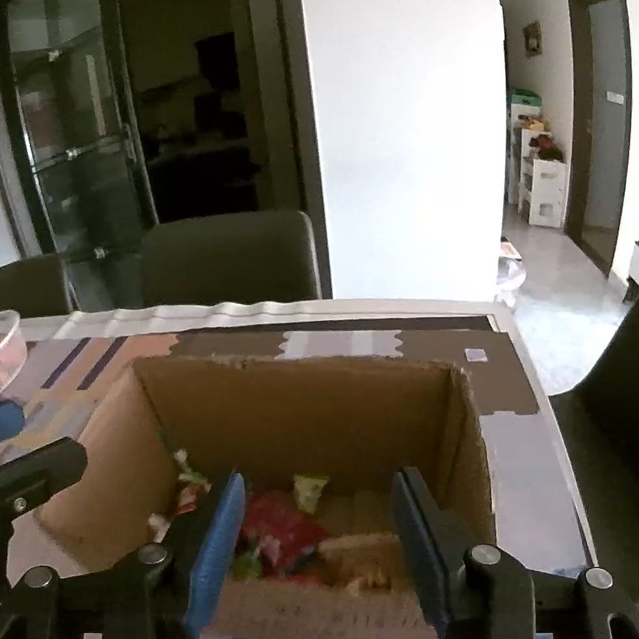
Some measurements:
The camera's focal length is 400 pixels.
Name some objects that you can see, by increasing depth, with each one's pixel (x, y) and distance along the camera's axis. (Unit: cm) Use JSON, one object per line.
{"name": "green snack packet", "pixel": [247, 565], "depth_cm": 27.1}
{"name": "red snack packet", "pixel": [285, 535], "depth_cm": 28.9}
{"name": "green snack packet", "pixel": [307, 489], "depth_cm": 31.4}
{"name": "black chair", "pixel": [268, 255], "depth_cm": 70.9}
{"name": "white storage drawer", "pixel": [543, 201], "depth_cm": 276.0}

